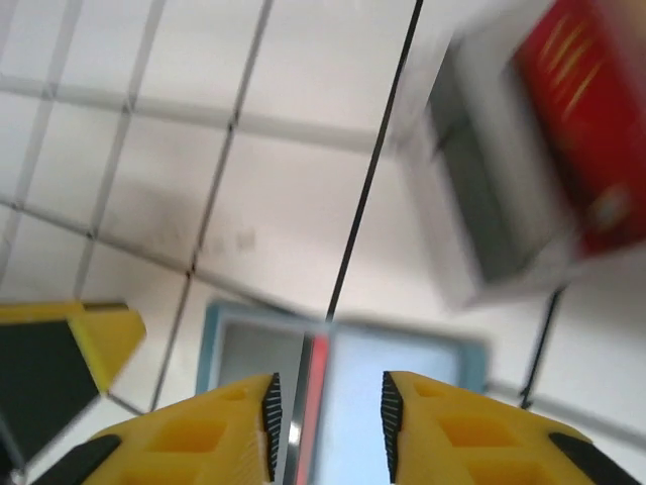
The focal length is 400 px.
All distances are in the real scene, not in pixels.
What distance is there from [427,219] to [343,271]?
0.052 metres

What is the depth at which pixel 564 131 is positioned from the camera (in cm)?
14.4

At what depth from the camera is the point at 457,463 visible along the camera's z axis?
0.056m

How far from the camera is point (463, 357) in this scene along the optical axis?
7.35 inches

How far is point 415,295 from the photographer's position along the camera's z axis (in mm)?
200

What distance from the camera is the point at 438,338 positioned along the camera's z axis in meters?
0.194

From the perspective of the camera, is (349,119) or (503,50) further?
(349,119)

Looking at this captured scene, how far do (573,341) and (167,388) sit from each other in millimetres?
231

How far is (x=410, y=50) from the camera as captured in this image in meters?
0.215

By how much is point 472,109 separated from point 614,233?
0.231 ft

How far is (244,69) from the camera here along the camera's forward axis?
0.849 ft

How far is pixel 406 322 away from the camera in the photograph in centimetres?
20.1

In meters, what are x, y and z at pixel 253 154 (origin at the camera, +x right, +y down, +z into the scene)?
(-0.043, -0.058, 0.249)

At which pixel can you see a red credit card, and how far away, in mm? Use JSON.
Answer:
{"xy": [317, 369], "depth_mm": 207}

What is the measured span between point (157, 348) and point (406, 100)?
21.7cm

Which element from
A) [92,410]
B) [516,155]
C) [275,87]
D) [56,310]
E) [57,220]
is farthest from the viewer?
[57,220]

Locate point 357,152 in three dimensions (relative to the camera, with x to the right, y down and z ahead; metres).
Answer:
(0.019, -0.052, 0.221)

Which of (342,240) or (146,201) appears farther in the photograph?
(146,201)
